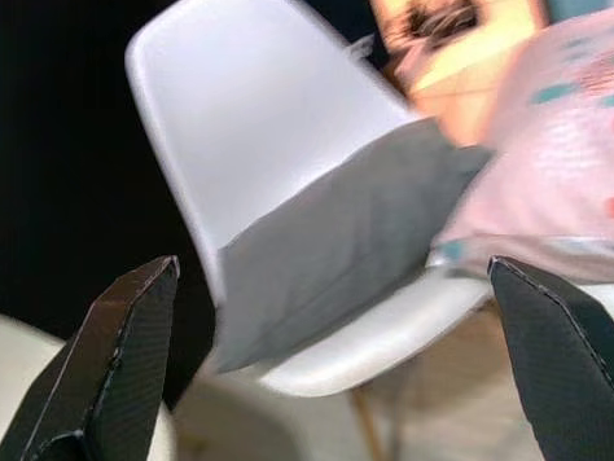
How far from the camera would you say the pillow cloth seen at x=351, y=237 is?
62.4 centimetres
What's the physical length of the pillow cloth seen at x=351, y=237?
38.3 centimetres
